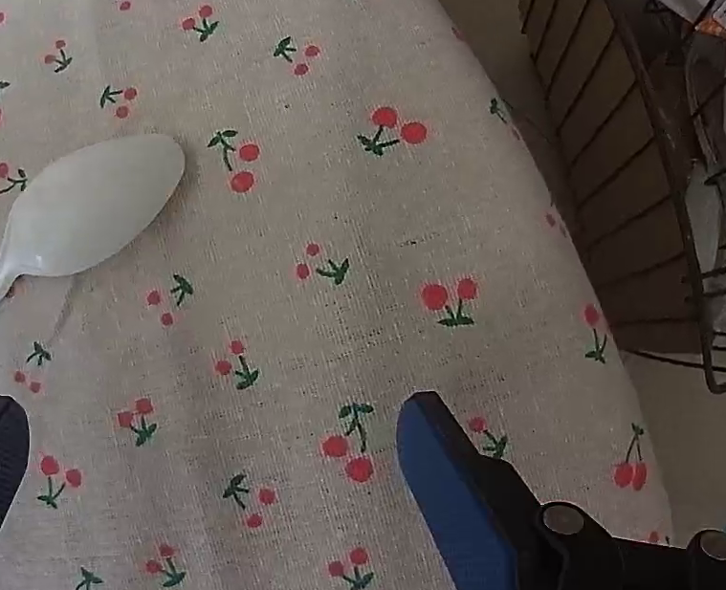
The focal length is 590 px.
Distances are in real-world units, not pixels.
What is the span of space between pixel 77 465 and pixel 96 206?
0.228 feet

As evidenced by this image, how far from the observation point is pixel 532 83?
46.1cm

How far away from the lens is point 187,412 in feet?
0.459

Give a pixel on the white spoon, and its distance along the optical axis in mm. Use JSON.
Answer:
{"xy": [58, 236], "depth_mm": 136}

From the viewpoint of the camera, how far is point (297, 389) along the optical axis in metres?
0.140

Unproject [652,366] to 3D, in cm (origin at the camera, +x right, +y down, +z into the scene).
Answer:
(23.7, 6.0, 43.4)

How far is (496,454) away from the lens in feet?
0.450

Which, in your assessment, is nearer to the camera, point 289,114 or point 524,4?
point 289,114

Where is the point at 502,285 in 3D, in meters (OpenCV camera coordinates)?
(0.034, -0.002, 0.142)

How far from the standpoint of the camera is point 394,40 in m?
0.149

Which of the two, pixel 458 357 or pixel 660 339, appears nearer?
pixel 458 357

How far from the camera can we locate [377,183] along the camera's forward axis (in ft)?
0.473

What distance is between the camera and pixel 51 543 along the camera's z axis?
0.136 metres

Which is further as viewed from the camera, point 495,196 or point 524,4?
point 524,4

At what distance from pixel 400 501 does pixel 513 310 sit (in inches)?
2.06

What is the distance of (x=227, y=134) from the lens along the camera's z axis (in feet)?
0.485

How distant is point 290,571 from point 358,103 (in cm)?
11.8

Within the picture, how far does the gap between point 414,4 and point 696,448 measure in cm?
45.4
